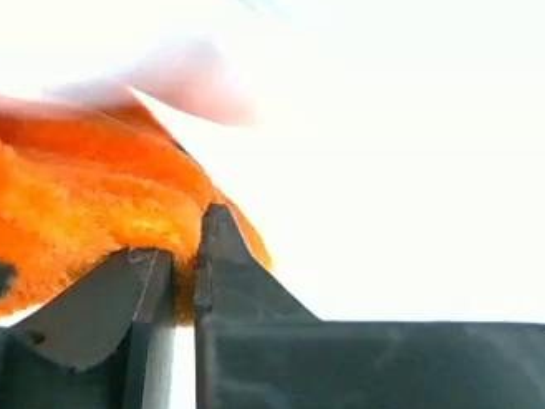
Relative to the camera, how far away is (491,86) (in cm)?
34.8

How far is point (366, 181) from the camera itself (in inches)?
12.49

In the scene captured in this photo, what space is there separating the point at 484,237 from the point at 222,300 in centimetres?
28.3

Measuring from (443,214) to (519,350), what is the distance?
307mm

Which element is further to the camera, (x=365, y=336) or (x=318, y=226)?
(x=318, y=226)

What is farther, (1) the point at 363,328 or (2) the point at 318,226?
(2) the point at 318,226

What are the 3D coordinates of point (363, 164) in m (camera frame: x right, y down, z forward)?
(0.043, -0.020, 0.317)

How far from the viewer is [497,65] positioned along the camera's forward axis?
349 mm

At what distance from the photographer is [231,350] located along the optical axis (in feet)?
0.13

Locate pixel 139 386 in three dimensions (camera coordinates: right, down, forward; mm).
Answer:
(-17, 24, 86)

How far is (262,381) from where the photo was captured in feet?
0.11

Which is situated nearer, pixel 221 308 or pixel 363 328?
pixel 363 328

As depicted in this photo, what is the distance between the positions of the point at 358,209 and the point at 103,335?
0.25 m

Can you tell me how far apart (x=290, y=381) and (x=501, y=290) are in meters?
0.35

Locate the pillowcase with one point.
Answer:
[12,221]

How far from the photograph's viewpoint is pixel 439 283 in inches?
13.34

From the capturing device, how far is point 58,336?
2.95 inches

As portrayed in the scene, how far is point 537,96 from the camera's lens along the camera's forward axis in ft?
1.17
